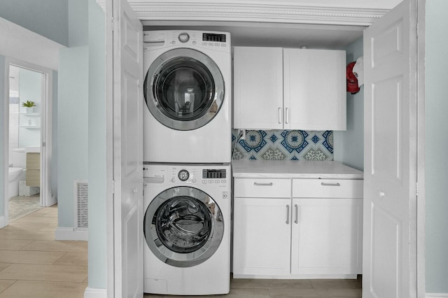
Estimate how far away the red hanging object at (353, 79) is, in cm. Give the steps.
Edge pixels: (352, 61), (353, 94)
Physical size ≈ 27.7 cm
Size in the image = √((353 − 352)² + (94 − 61)²) = 33 px
Focal length ≈ 330 px
Distance = focal length × physical size / size in the image = 330 × 27.7 / 33 = 277.0 cm
